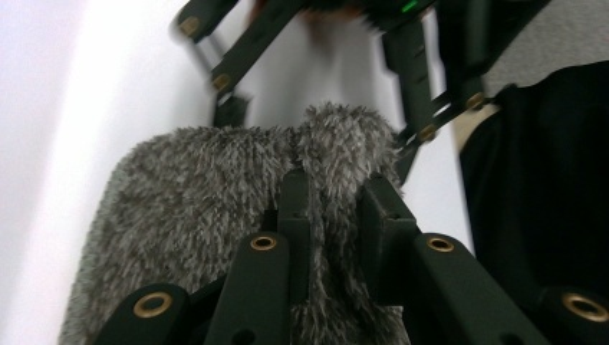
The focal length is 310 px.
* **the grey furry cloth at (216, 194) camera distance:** 8.8 centimeters
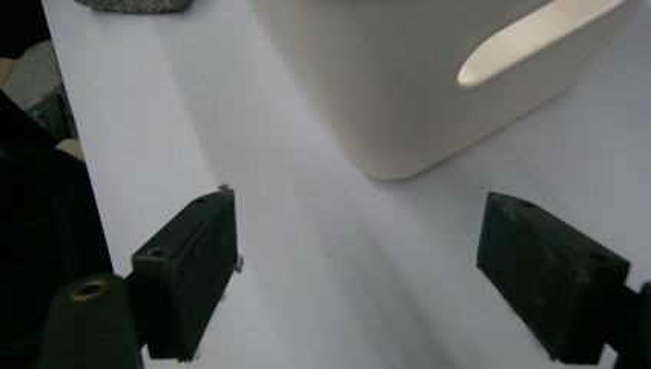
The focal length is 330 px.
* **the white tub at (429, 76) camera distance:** 12.6 centimeters
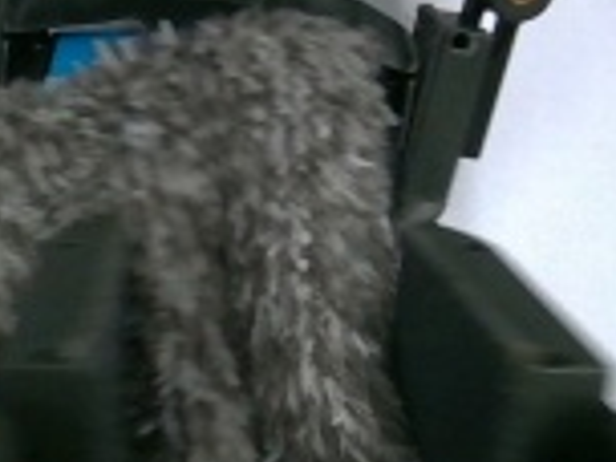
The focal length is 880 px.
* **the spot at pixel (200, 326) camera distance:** 9.5 centimeters
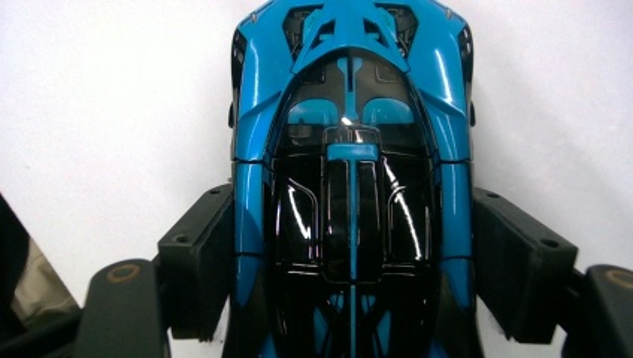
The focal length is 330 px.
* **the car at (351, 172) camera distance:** 7.7 centimeters
